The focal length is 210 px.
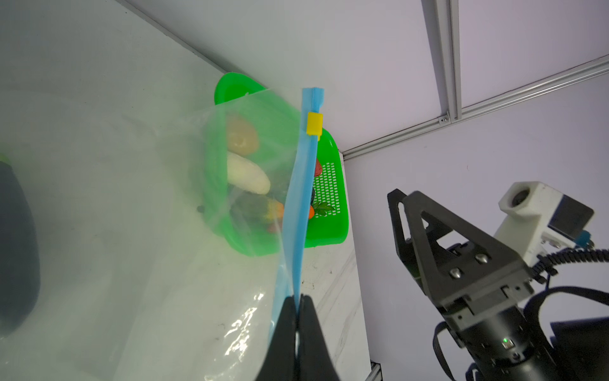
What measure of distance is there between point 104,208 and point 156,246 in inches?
2.83

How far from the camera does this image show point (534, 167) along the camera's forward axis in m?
0.586

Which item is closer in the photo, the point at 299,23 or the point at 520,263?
the point at 520,263

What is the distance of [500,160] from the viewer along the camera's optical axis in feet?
2.062

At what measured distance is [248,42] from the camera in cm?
41.0

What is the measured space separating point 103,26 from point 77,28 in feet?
0.102

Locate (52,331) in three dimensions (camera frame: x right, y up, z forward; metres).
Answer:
(-0.232, -0.126, 0.201)

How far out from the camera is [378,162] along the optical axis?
2.746ft

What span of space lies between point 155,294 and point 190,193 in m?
0.135

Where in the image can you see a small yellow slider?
(314, 123)

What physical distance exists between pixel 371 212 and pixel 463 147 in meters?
0.355

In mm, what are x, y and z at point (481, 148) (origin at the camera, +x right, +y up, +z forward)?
(563, 113, 658)

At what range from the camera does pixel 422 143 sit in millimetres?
756

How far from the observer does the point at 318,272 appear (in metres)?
0.564

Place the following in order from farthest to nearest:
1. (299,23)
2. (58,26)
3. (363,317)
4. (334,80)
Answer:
(363,317) > (334,80) > (299,23) > (58,26)

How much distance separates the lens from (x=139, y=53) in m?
0.316

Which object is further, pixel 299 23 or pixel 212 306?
pixel 299 23

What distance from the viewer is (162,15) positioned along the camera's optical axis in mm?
358

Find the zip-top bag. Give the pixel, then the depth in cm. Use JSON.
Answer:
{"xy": [165, 230], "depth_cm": 29.5}

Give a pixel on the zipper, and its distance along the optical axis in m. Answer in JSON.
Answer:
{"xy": [304, 184], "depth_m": 0.103}
